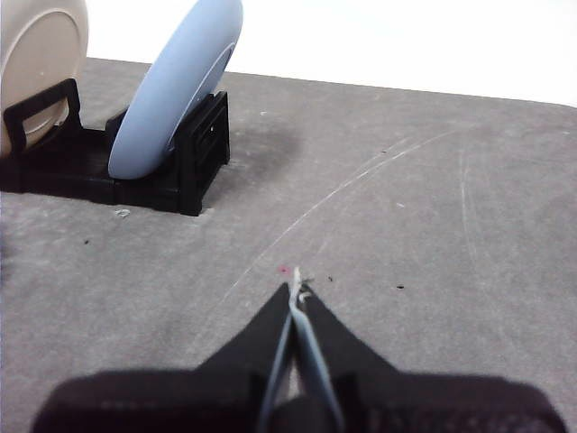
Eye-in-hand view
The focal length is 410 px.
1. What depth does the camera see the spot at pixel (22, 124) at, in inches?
14.3 in.
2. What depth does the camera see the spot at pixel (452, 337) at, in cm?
Somewhere near 27.1 cm.
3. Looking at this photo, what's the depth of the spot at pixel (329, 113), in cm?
The spot at pixel (329, 113) sits about 60.6 cm away.
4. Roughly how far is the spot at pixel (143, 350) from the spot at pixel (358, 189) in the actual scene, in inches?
Somewhere around 10.3 in.
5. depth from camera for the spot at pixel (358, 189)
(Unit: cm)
The camera is 42.5 cm from the spot at pixel (358, 189).
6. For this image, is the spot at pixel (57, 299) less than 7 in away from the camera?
No.
